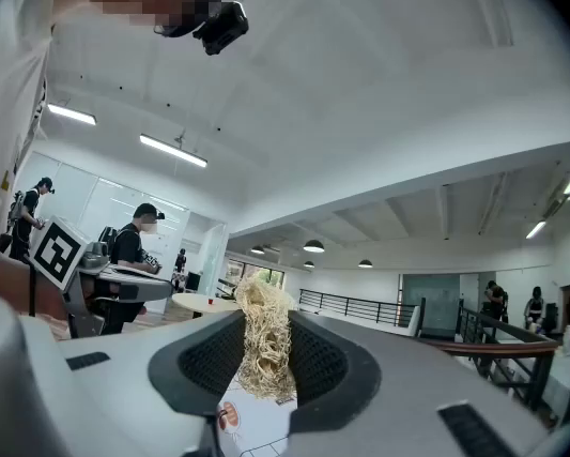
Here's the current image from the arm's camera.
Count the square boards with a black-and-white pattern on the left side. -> There is one square board with a black-and-white pattern.
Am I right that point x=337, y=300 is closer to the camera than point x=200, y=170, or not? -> No
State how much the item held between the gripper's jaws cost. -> Can't tell its price from the photo.
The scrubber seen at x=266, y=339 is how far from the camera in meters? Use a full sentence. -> The camera is separated from the scrubber seen at x=266, y=339 by 0.09 m.
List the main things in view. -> In view are a tan fibrous bundle held by black gripper jaws, several people, a light-coloured table, black railings, a patterned marker and ceiling lights.
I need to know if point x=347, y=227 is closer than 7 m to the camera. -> Yes
